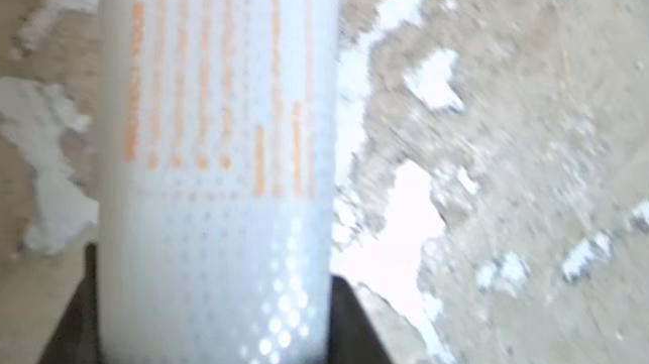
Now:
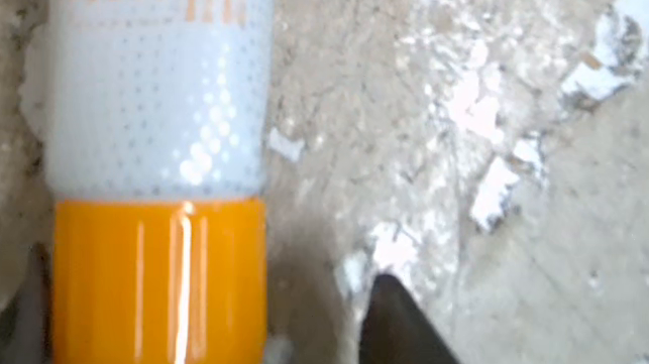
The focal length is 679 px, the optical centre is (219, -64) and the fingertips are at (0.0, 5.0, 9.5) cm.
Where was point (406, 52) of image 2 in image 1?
[550, 152]
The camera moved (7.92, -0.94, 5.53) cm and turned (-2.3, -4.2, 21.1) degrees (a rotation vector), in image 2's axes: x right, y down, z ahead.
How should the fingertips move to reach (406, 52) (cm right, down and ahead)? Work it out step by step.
Match in image 1: (550, 152)
Lens distortion: small
Corrected for the turn = (550, 152) rotated by (2.3, 4.2, -21.1) degrees = (664, -15)
Disparity in x = 664 - 406 = 258 px
Pixels from centre = 664 - 219 = 445 px
Depth = (focal length * move right - pixels from centre * move ahead) / disparity = (679 * 7.92 - 445 * 5.53) / 258 = (5377.68 - 2460.85) / 258 = 2916.83 / 258 = 11.3 cm
Right of the camera = (x - centre x) * depth / focal length = (406 - 219) * 11.3 / 679 = 3.1 cm
Down from the camera = (y - centre y) * depth / focal length = (52 - (-64)) * 11.3 / 679 = 1.9 cm
From the fingertips = (right, down, depth) - fingertips = (3.1, 1.9, 11.3) - (0.0, 5.0, 9.5) = (3.1, -3.1, 1.8) cm
Between the fingers? no
